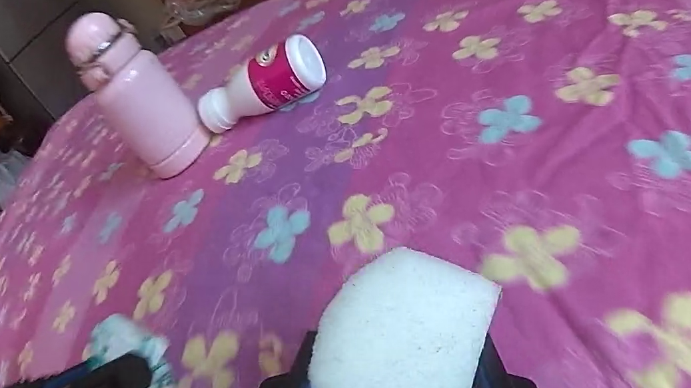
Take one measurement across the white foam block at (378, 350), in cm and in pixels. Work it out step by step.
Real size ≈ 4.0 cm
Opposite edges: (318, 332), (473, 379)
Size in pixels = √((473 - 318)² + (379 - 332)²) = 162 px
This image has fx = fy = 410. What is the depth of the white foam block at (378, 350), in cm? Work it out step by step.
Depth = focal length × real size / size in pixels = 410 × 4.0 / 162 = 10.1 cm
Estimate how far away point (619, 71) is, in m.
0.215
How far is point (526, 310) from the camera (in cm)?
15.6
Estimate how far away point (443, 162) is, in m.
0.221
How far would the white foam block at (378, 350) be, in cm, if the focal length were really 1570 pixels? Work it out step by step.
Depth = focal length × real size / size in pixels = 1570 × 4.0 / 162 = 38.8 cm
